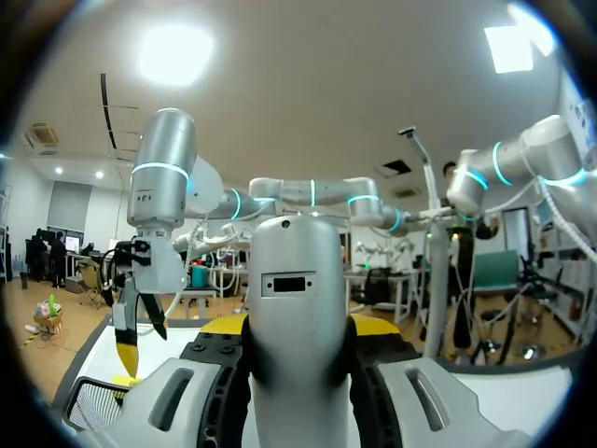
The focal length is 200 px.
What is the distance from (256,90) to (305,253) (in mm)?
2184

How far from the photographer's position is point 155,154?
0.669ft

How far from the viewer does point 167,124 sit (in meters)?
0.214

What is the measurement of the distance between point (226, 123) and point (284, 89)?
94.6 centimetres

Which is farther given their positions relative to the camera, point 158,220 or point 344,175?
point 344,175

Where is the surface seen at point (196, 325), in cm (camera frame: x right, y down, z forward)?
(-34.8, 30.7, 52.3)

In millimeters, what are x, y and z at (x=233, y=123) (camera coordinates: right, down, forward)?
(-890, -1375, 2150)

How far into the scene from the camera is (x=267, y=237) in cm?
9.1

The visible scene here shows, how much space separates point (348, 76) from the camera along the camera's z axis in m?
1.407

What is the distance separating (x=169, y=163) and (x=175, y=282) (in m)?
0.163

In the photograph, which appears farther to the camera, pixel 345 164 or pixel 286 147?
pixel 345 164

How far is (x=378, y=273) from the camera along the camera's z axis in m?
2.716

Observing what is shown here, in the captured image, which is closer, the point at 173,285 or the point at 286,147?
the point at 173,285

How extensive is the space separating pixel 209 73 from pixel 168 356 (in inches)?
84.48

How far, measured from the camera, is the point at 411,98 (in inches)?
59.52

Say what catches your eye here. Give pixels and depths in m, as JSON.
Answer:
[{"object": "probe", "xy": [298, 281], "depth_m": 0.084}]

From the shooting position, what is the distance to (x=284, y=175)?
3.750m

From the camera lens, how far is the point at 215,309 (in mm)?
3314
